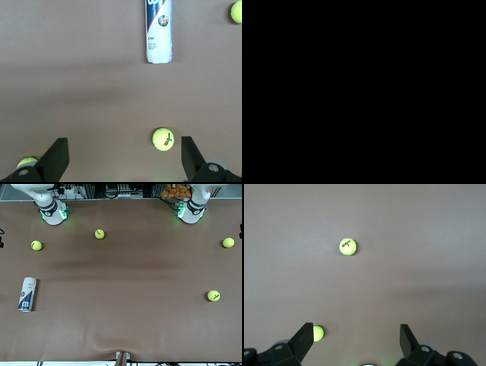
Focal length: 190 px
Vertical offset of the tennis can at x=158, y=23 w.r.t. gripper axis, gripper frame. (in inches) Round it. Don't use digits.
six inches up
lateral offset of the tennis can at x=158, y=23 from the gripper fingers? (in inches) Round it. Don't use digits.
three inches right
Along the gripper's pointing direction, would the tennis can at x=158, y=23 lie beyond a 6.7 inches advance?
yes
